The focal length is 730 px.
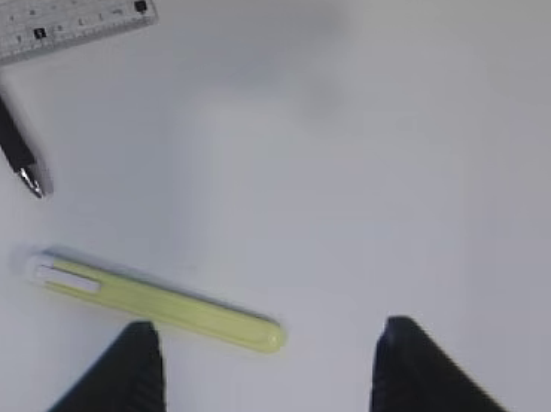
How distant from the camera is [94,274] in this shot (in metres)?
0.351

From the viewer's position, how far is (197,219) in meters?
0.361

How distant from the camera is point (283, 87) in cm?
36.1

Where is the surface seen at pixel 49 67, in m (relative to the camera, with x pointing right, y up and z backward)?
(-0.111, 0.068, -0.357)

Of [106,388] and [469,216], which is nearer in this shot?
[106,388]

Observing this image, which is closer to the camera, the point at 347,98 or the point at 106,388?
the point at 106,388

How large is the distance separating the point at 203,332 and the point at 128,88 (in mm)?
125

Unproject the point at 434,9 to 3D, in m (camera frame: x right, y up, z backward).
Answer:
(0.079, 0.098, -0.361)

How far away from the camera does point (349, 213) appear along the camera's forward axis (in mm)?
363

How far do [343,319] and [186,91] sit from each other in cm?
13.7

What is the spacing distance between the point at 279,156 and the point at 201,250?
2.37 inches

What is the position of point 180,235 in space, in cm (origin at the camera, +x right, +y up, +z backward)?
(-4.7, -1.5, -36.1)

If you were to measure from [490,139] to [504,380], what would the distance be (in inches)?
4.71

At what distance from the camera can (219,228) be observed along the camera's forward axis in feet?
1.186

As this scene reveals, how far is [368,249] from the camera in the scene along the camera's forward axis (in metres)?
0.364

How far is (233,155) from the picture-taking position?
0.361m

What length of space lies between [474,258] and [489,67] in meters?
0.095

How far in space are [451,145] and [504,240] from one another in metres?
0.054

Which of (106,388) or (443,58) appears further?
(443,58)

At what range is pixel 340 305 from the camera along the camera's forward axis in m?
0.364

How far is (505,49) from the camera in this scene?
0.363 meters
